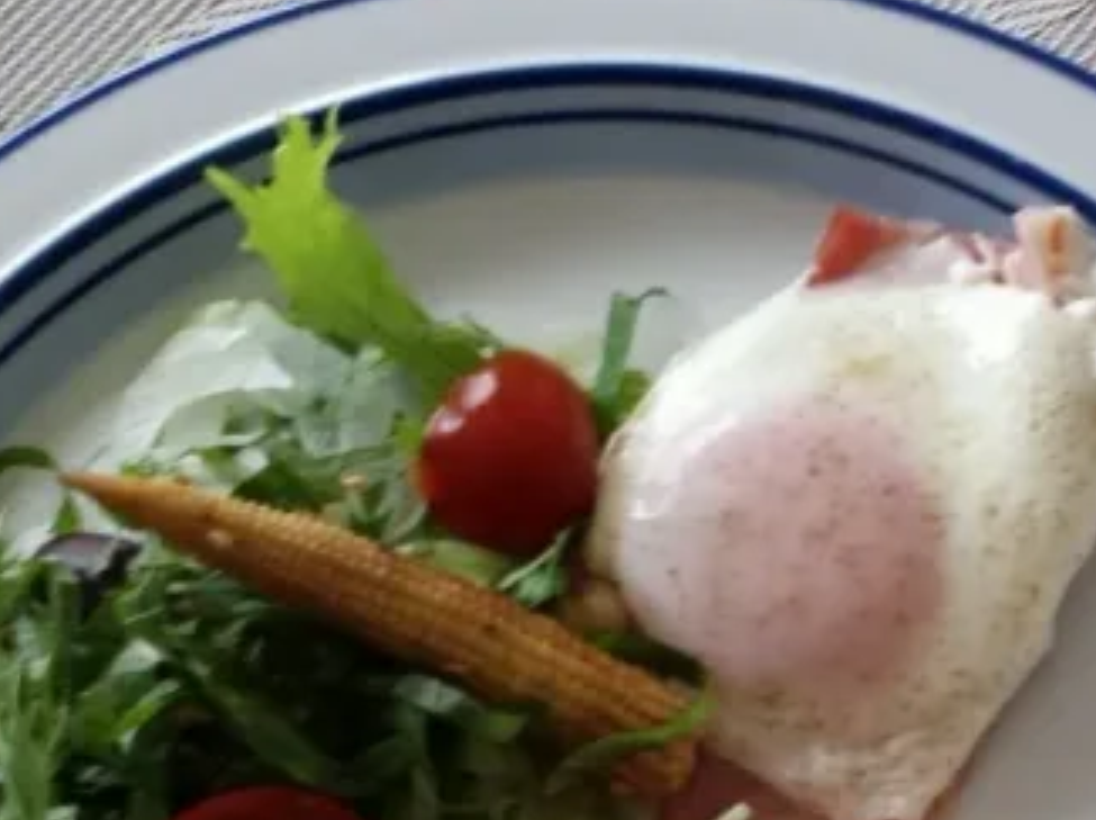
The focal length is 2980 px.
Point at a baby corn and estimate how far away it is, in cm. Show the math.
Position in the image: (413, 615)
Edges: (75, 474), (689, 744)
Apparent size = √((689 − 75)² + (744 − 474)²) = 671 px
Real size ≈ 8.0 cm
Depth = focal length × real size / apparent size = 2980 × 8.0 / 671 = 35.5 cm
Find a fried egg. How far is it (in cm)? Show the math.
Position in the image: (878, 501)
Edges: (730, 757), (1047, 210)
Apparent size = √((1047 − 730)² + (757 − 210)²) = 632 px
Real size ≈ 7.7 cm
Depth = focal length × real size / apparent size = 2980 × 7.7 / 632 = 36.3 cm
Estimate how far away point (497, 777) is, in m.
0.37
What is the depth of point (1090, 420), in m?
0.36
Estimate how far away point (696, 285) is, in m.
0.38
